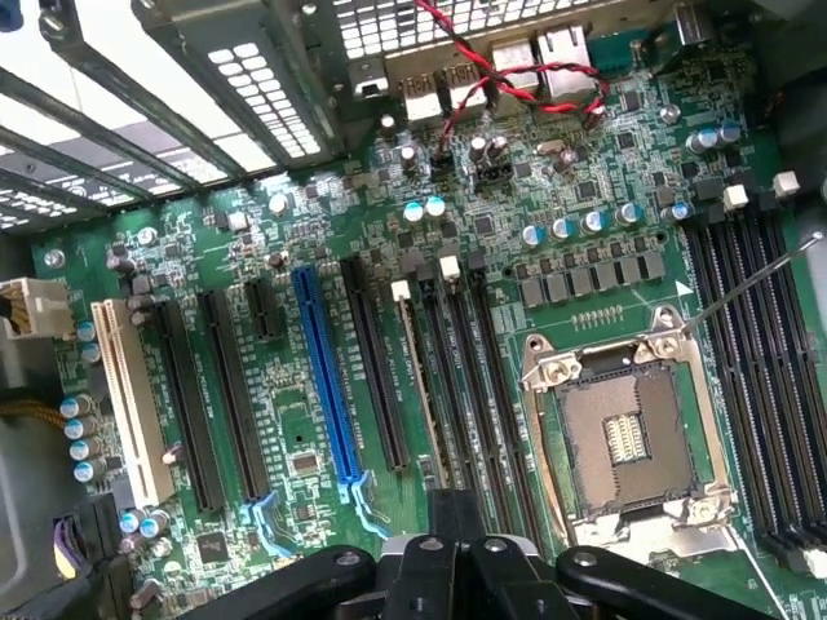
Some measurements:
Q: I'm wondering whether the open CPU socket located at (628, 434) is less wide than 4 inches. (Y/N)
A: Y
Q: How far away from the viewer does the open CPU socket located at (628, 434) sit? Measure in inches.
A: 8.5 inches
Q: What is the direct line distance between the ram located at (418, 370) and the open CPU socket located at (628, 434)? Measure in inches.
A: 3.7 inches
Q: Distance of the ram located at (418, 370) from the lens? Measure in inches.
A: 8.4 inches
